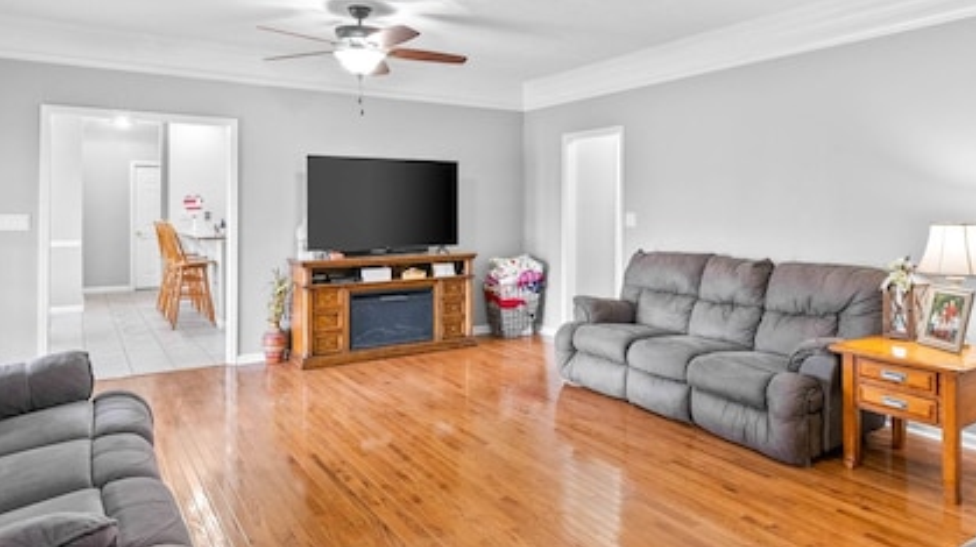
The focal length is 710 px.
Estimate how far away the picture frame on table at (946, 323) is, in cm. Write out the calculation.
Edges: (952, 285), (938, 348)
Actual span ≈ 32.5 cm
Apparent span = √((952 - 938)² + (348 - 285)²) = 65 px
Depth = focal length × actual span / apparent span = 710 × 32.5 / 65 = 355.0 cm
